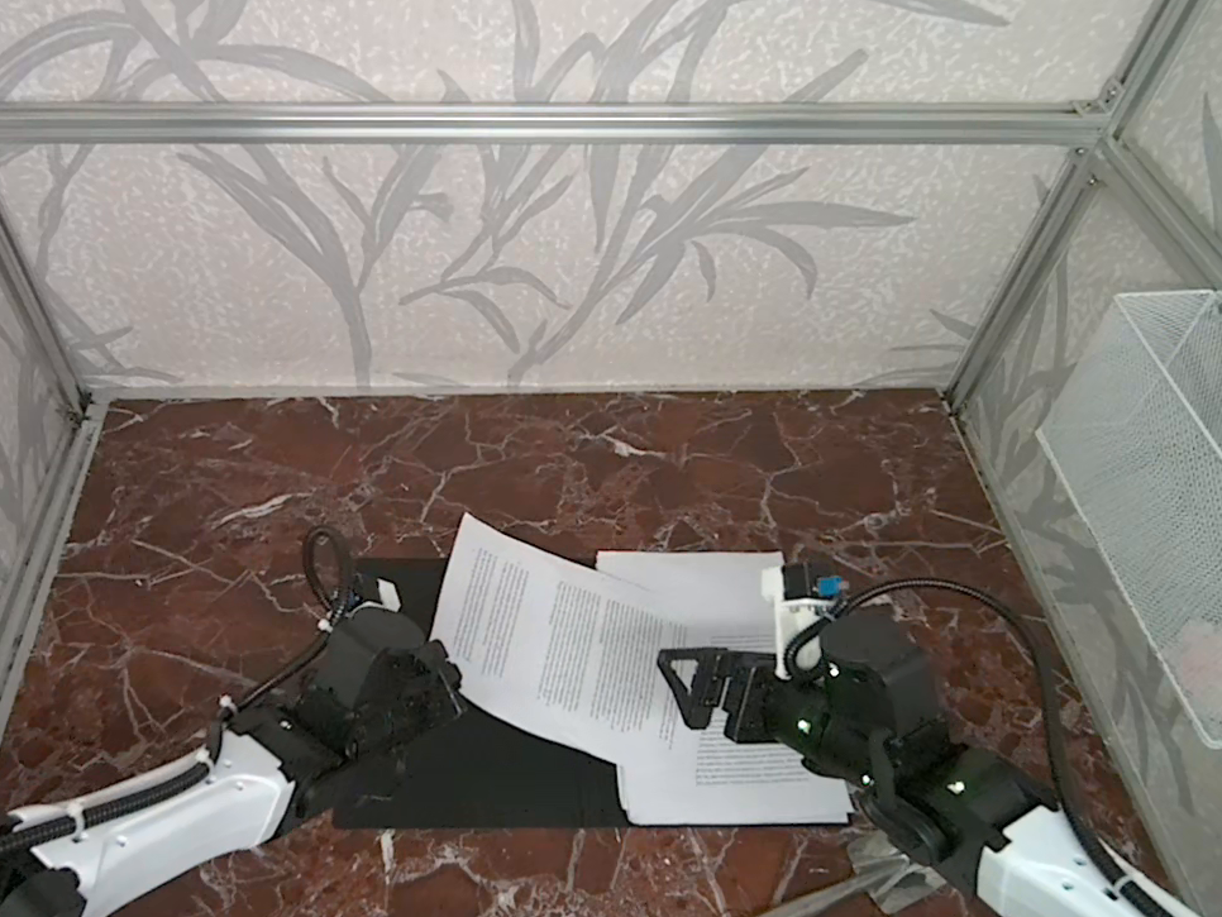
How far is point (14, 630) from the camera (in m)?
1.04
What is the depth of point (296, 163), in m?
1.02
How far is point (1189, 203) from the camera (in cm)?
89.1
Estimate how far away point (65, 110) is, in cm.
95.9
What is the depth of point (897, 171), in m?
1.04
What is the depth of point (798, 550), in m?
1.08
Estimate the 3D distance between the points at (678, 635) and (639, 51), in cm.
60.3
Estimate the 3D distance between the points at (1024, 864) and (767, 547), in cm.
57.3
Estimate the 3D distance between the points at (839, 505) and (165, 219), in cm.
86.4
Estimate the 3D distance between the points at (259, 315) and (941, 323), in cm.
87.7
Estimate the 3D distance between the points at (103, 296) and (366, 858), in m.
0.74
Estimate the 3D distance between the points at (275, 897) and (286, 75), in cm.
79.3
